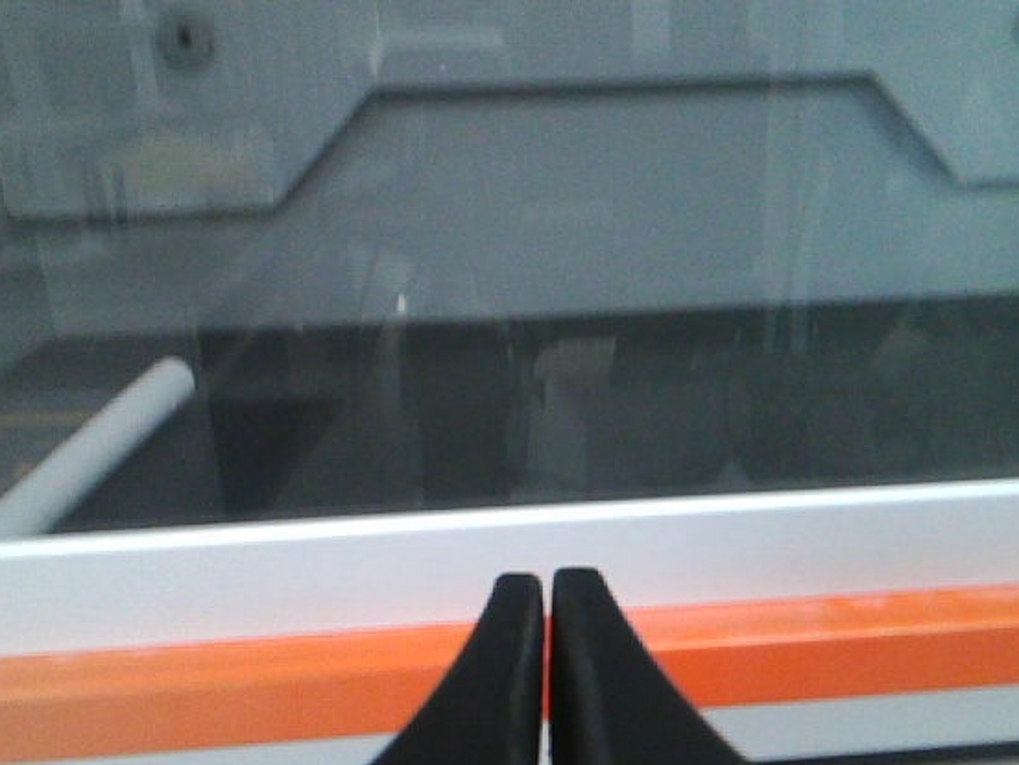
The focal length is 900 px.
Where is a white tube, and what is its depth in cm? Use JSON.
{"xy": [28, 509], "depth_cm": 51.1}
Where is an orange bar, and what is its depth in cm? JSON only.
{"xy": [861, 645], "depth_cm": 28.5}
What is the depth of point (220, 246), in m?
0.94
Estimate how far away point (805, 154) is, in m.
0.95
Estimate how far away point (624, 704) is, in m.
0.08
